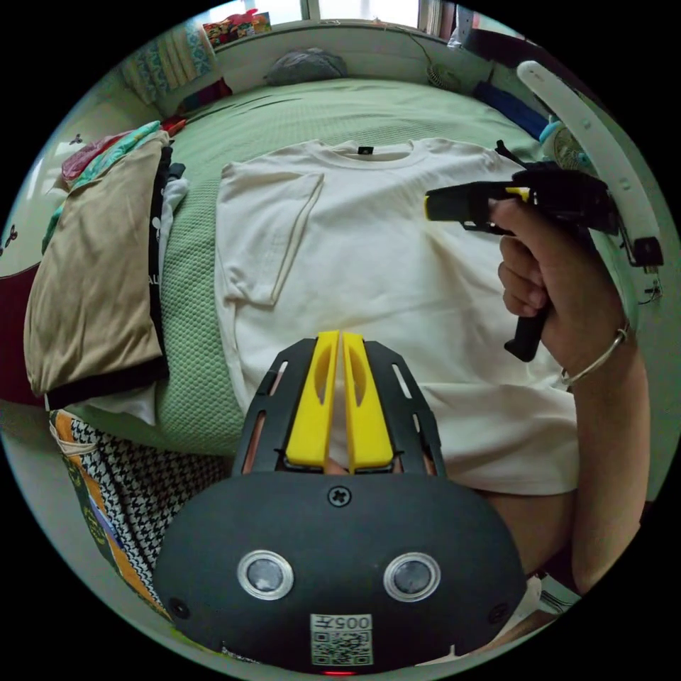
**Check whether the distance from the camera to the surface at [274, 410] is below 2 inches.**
no

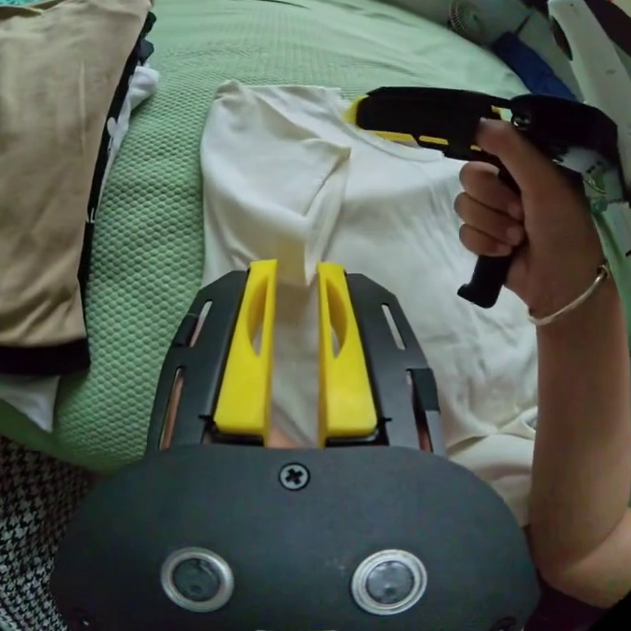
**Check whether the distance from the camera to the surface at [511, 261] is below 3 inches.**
no

